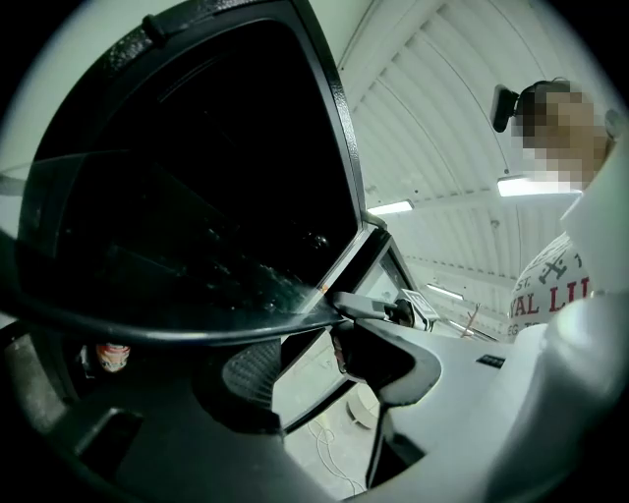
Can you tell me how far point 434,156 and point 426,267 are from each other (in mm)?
3134

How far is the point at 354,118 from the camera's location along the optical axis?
1674mm

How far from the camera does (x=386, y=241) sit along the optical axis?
0.27m

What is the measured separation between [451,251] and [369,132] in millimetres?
2699

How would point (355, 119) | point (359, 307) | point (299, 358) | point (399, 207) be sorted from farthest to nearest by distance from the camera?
point (399, 207)
point (355, 119)
point (299, 358)
point (359, 307)

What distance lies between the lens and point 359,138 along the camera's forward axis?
1953 millimetres

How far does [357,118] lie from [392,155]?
2.450ft

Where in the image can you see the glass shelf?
(148, 329)

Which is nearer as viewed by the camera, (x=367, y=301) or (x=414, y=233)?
(x=367, y=301)

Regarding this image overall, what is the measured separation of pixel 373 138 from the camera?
5.825ft

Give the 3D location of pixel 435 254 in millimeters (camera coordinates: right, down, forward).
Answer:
(2800, 77, 2899)

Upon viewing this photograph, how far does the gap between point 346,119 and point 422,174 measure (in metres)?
2.38

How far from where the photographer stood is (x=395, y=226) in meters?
3.23

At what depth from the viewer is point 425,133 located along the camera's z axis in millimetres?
1202

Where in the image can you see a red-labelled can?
[113, 356]

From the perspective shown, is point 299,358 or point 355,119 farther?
point 355,119

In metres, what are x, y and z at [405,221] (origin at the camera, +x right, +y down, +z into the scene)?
(1.897, -0.637, 2.821)

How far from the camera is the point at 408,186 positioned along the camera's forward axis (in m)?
2.08

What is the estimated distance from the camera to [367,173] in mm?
2533
